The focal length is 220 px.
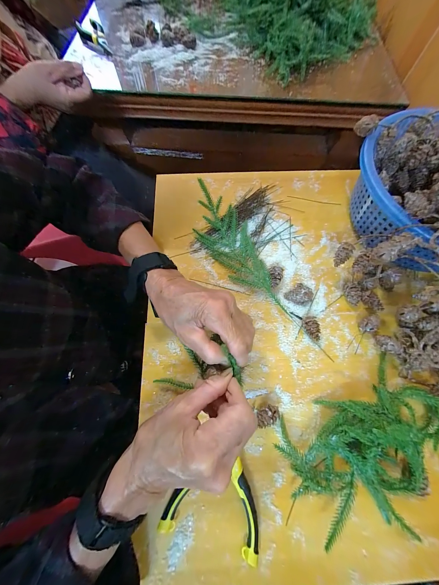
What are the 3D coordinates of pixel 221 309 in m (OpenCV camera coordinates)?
(0.002, 0.016, 0.204)

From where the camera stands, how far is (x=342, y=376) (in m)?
0.304

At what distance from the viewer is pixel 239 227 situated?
14.82 inches

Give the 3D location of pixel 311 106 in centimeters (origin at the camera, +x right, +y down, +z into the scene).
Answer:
(20.7, -41.7, 48.9)

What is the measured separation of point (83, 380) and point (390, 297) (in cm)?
46.3

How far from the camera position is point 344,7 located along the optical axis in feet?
1.738

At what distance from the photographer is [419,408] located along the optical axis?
0.961 feet

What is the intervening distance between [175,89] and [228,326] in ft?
1.833

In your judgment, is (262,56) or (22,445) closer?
(22,445)

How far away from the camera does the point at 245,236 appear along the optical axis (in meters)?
0.373

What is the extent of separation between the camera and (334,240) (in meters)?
0.384

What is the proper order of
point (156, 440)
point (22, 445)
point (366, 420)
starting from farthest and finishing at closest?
point (366, 420) → point (22, 445) → point (156, 440)

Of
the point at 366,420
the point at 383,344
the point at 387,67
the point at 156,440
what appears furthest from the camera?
the point at 387,67

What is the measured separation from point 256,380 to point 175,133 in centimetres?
69.5

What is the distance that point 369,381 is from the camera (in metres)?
0.303

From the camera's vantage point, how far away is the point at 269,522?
0.813 ft

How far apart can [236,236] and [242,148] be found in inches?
15.88

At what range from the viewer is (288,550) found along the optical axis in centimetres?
23.9

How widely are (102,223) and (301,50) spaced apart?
0.581m

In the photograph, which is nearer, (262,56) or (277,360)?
(277,360)

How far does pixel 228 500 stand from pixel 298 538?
8.5 centimetres

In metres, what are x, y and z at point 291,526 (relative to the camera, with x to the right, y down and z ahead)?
(0.082, 0.266, 0.248)

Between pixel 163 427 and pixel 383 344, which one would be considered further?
pixel 383 344
